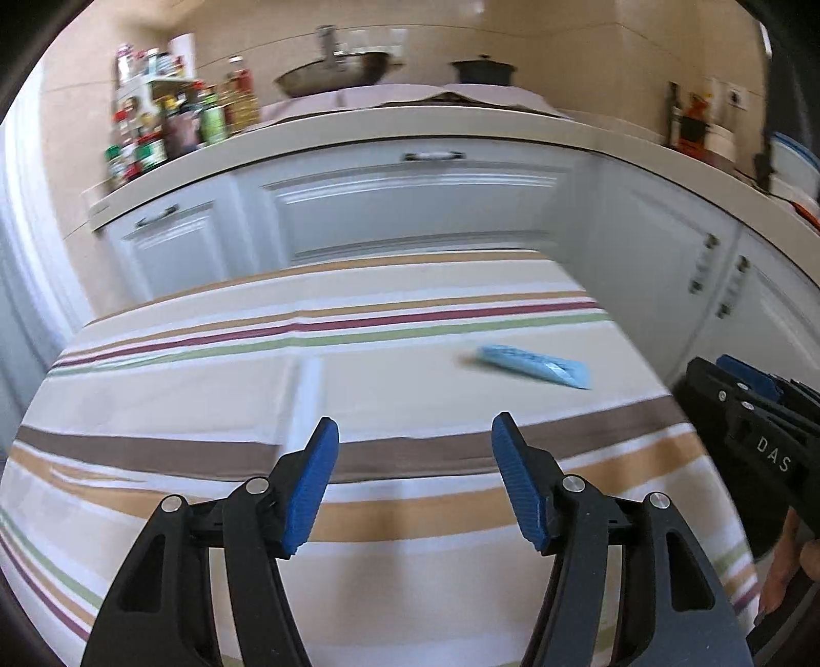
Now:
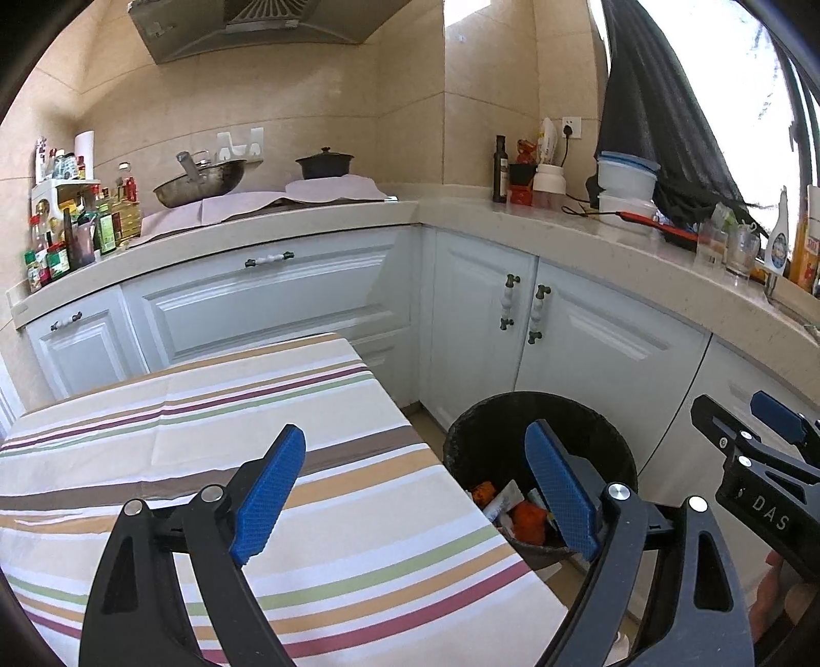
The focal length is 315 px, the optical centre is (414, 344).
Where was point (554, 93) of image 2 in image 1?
[717, 55]
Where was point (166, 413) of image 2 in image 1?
[301, 329]
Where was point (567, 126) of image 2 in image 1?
[733, 93]
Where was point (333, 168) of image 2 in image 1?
[495, 77]
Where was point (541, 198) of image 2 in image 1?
[714, 161]
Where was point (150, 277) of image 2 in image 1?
[273, 163]
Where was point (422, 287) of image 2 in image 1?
[591, 223]
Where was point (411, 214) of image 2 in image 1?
[594, 139]
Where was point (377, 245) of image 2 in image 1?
[555, 165]
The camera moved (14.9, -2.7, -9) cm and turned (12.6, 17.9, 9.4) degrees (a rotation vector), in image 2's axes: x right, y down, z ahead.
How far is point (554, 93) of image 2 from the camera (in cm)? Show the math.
Same point in image 1: (717, 55)
Lens distortion: too large to triangulate
Estimated depth ≈ 79.8 cm
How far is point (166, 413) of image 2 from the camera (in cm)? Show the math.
Same point in image 1: (301, 329)
Lens distortion: too large to triangulate
Estimated depth ≈ 30.4 cm
